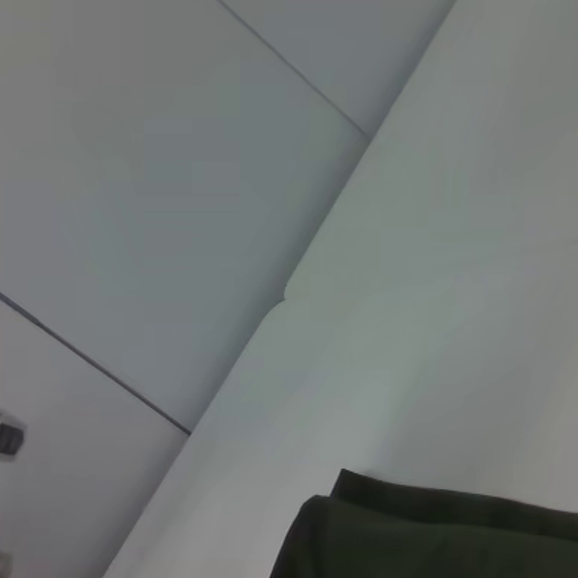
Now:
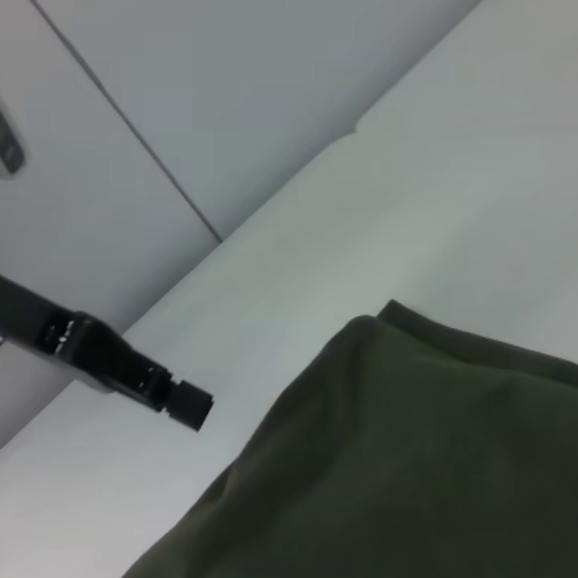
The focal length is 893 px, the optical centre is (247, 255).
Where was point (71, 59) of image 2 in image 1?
[4, 308]
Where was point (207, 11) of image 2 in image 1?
[120, 228]
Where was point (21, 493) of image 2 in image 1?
out of view
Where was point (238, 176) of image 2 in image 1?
[187, 369]
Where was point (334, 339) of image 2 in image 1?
[299, 525]
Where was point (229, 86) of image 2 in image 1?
[157, 289]
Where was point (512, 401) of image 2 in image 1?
[460, 556]
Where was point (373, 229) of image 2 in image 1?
[316, 397]
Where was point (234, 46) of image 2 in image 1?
[152, 252]
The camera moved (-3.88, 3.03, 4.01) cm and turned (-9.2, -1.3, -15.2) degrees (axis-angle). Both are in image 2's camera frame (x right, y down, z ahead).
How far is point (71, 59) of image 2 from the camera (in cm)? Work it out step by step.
Same point in image 1: (4, 308)
Lens distortion: small
With the camera's turn undone = (4, 308) rotated by (9.2, 1.3, 15.2) degrees = (37, 103)
Disparity in y = 103 - 59 = 44 px
Pixels from centre = 103 - 255 = -152 px
Depth = (focal length × move down - pixels from centre × move ahead) / disparity = (893 × 3.03 - (-152) × 4.01) / 44 = (2705.79 - (-609.52)) / 44 = 3315.31 / 44 = 75.3 cm
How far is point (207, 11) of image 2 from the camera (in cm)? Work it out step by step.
Same point in image 1: (120, 228)
Lens distortion: small
With the camera's turn undone = (120, 228) rotated by (9.2, 1.3, 15.2) degrees = (169, 54)
Disparity in y = 54 - 11 = 43 px
Pixels from centre = 54 - 255 = -201 px
Depth = (focal length × move down - pixels from centre × move ahead) / disparity = (893 × 3.03 - (-201) × 4.01) / 43 = (2705.79 - (-806.01)) / 43 = 3511.8 / 43 = 81.7 cm
